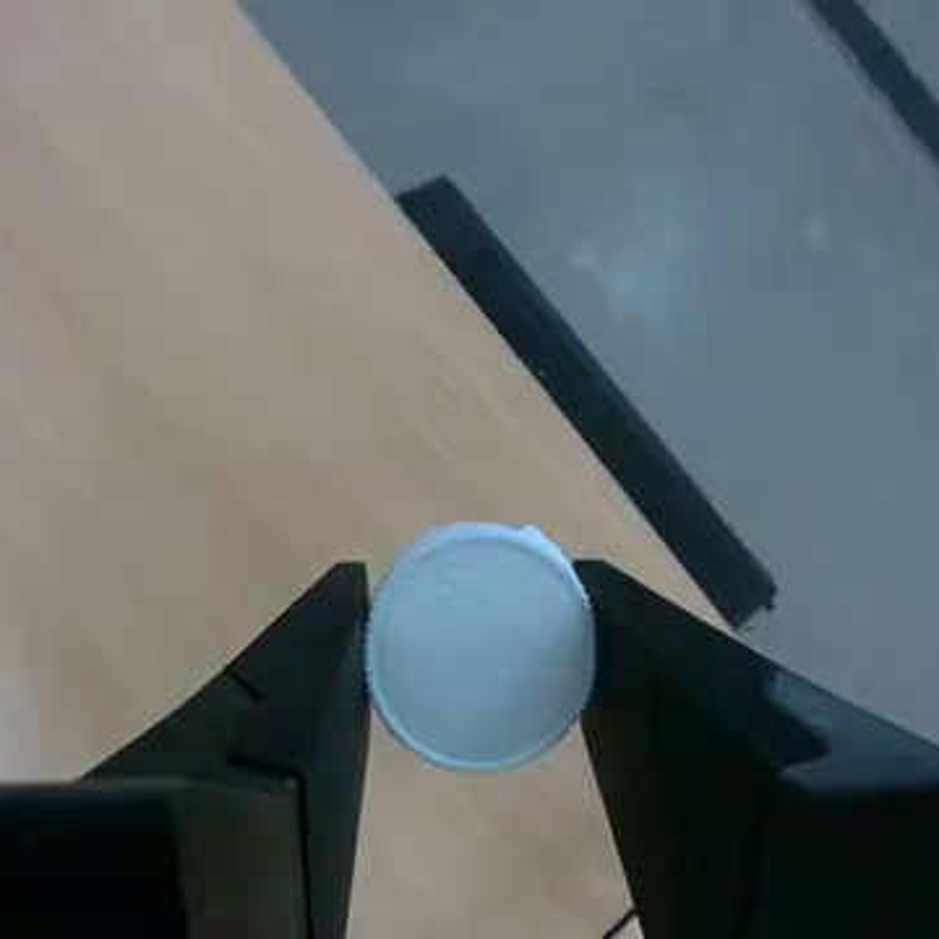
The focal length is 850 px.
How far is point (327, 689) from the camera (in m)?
0.07
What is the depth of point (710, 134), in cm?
122.6
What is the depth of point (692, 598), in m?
0.18
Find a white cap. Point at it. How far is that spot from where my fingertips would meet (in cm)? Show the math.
Where the fingertips would meet: at (491, 610), depth ≈ 10.9 cm
White cap: at (478, 648), depth ≈ 9.2 cm
Ahead = object depth − fingertip depth = 9.2 − 10.9 = -1.7 cm
Right of the fingertips ≈ -0.3 cm
Down from the fingertips ≈ 0.1 cm
Total distance = √(ahead² + right² + down²) = √((-1.7)² + (-0.3)² + 0.1²) = 1.7 cm
